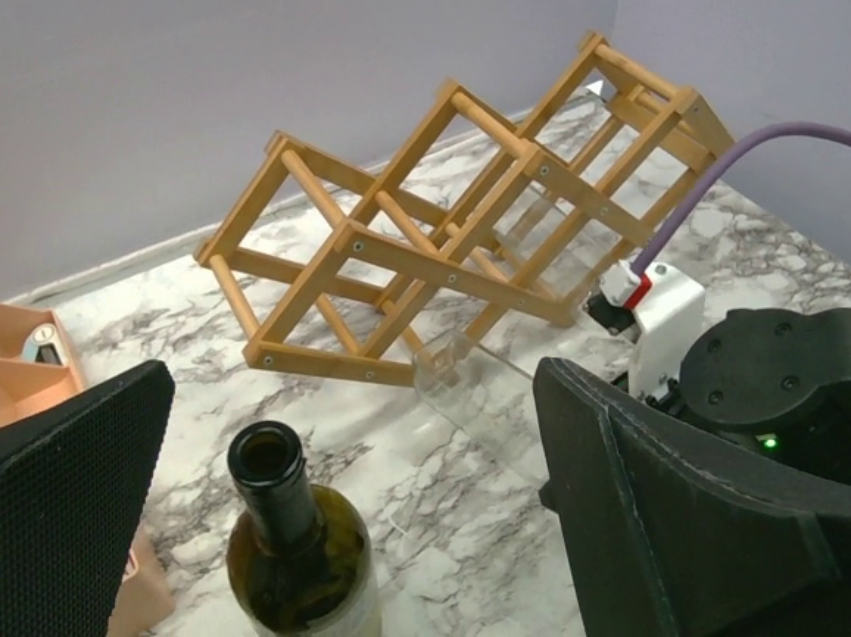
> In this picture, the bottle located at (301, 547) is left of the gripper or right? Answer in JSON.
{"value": "left"}
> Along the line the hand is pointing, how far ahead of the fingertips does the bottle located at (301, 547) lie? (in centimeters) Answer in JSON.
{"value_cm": 1.6}
